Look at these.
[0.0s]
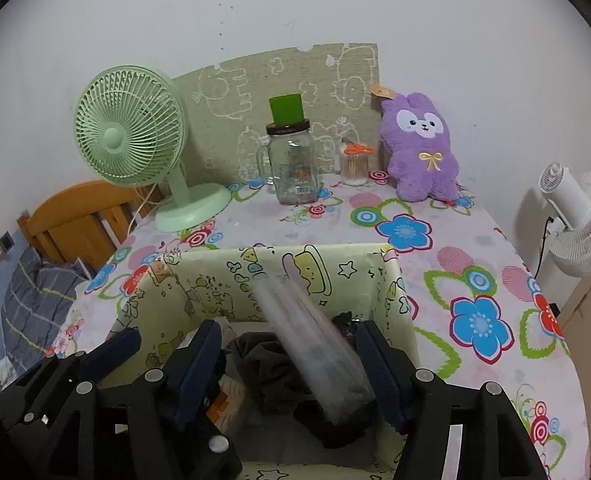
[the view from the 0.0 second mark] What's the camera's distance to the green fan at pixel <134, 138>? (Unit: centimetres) It's 29.8 centimeters away.
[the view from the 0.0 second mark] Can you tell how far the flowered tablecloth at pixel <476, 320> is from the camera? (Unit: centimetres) I'd estimate 20.5 centimeters.
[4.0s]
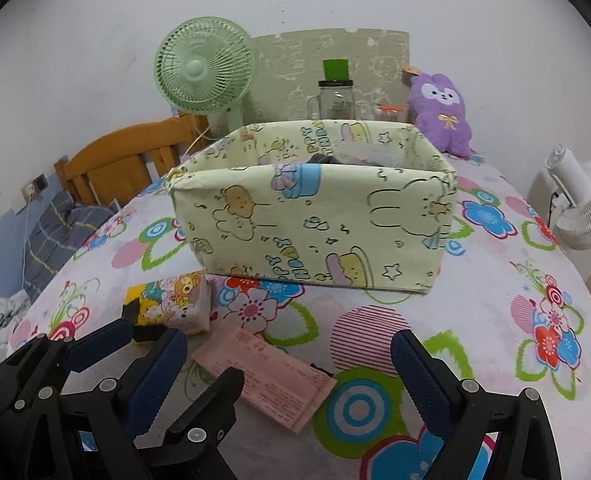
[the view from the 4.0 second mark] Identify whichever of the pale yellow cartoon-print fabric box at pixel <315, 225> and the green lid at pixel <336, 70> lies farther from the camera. The farther one is the green lid.
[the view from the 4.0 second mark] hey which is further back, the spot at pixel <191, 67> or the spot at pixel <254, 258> The more distant is the spot at pixel <191, 67>.
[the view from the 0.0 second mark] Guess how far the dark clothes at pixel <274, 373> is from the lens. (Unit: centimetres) Close to 13.5 centimeters.
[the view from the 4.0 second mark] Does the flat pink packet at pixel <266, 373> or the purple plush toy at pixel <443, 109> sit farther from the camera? That would be the purple plush toy.
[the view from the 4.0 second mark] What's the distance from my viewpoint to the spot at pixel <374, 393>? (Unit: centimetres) Estimated at 12.4 centimeters.
